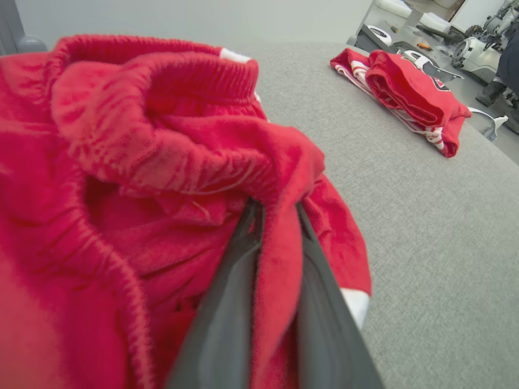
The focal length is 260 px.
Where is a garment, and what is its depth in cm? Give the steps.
Location: (384, 74)
Endpoints: (359, 53), (459, 133)
Size in pixels = sqrt((459 - 359)^2 + (133 - 53)^2) = 128 px
Physical size ≈ 16.9 cm
Distance from the camera = focal length * physical size / size in pixels = 260 * 16.9 / 128 = 34.3 cm
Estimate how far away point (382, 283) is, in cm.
16.9
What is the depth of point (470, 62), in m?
2.07
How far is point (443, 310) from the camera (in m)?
0.17
